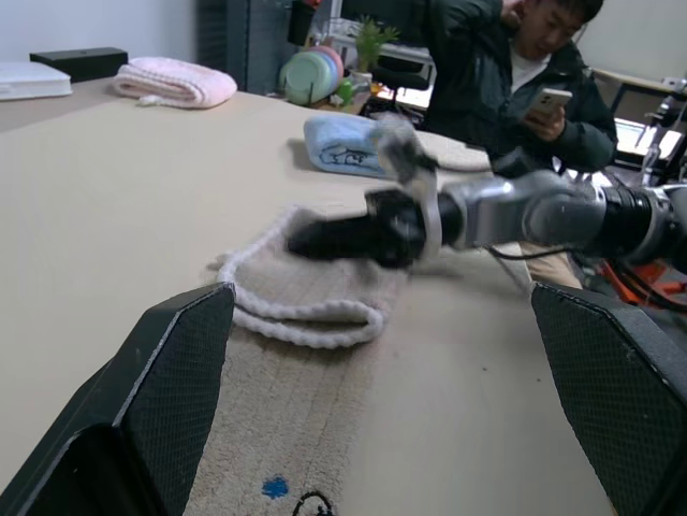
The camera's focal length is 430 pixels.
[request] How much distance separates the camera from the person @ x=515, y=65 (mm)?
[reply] 1095 millimetres
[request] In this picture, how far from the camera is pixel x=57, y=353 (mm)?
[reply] 225 millimetres
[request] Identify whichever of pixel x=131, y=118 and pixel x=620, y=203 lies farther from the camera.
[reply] Pixel x=131, y=118
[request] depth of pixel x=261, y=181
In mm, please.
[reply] 474 millimetres
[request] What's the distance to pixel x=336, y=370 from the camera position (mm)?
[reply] 248 millimetres
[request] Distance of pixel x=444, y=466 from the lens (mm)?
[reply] 209 millimetres
